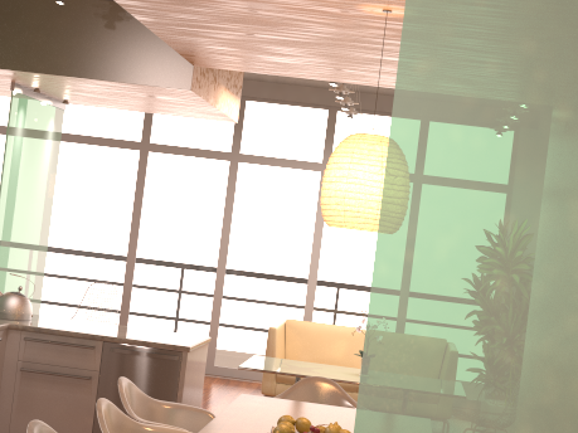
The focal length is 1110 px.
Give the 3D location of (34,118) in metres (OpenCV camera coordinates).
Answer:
(-2.14, -0.82, 9.48)

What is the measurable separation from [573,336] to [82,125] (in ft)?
34.9

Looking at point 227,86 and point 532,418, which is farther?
point 227,86

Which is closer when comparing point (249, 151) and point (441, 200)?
point (441, 200)

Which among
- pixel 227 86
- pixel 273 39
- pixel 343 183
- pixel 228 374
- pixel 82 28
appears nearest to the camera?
pixel 343 183

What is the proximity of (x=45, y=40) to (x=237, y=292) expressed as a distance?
4.90m

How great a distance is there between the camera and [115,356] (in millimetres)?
7206

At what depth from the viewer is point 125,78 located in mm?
7981

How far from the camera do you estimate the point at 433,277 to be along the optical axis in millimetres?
2444

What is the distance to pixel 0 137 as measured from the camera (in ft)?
41.5

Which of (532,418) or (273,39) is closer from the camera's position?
(532,418)

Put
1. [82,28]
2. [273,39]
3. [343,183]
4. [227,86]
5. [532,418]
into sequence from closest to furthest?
[532,418] → [343,183] → [273,39] → [82,28] → [227,86]

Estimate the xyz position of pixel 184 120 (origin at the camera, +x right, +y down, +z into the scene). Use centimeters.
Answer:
(-116, -107, 1242)

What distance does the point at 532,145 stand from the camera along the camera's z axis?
243cm

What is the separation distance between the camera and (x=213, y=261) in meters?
12.3

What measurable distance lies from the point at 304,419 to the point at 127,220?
773 centimetres

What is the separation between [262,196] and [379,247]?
9858 millimetres

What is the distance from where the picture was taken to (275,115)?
12.3 metres

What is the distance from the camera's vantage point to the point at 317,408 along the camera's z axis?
581cm

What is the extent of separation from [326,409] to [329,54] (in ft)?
7.08

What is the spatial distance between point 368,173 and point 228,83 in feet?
15.0

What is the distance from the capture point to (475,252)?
244 centimetres

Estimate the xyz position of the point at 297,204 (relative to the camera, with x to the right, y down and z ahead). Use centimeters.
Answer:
(10, -13, 1226)
